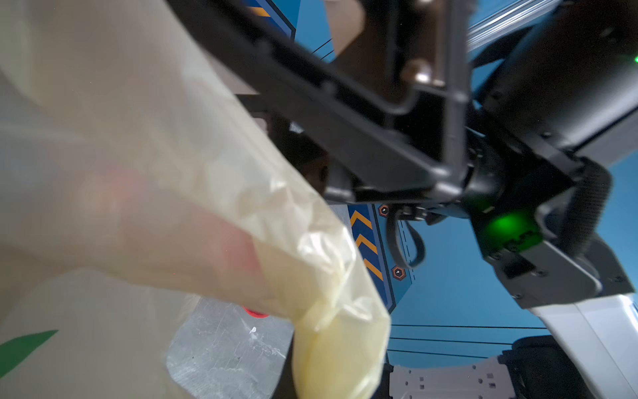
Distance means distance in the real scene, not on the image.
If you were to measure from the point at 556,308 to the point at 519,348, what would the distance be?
22.5cm

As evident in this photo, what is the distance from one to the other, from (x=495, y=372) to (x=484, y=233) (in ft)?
0.937

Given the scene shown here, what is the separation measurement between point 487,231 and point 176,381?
1.103 feet

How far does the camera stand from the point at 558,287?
0.427 feet

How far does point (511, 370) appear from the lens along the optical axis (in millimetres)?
286

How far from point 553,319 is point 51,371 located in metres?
0.382

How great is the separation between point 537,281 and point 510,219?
0.125 feet

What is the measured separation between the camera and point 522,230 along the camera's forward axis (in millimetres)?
126

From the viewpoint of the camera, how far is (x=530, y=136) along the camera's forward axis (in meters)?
0.100

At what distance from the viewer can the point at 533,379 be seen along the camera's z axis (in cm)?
26.4

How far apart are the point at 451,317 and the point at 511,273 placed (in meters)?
0.651

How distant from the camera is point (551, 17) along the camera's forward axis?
0.314 feet

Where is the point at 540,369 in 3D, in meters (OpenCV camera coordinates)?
(0.272, 0.193, 0.265)

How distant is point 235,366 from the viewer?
0.315 metres

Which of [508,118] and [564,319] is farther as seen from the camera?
[564,319]

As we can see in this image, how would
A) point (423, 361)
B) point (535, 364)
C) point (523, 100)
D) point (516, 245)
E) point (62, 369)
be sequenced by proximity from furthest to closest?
point (423, 361) > point (535, 364) > point (62, 369) > point (516, 245) > point (523, 100)

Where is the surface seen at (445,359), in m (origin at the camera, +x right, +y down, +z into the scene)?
(0.390, 0.443, 0.648)

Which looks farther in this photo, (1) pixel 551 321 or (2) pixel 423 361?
(2) pixel 423 361

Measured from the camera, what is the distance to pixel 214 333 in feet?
0.990

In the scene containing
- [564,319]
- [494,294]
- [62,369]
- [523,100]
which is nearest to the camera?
[523,100]

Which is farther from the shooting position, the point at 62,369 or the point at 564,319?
the point at 62,369

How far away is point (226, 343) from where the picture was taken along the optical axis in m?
0.312

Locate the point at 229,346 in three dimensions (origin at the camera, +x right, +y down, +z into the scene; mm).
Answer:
(-115, 198, 315)
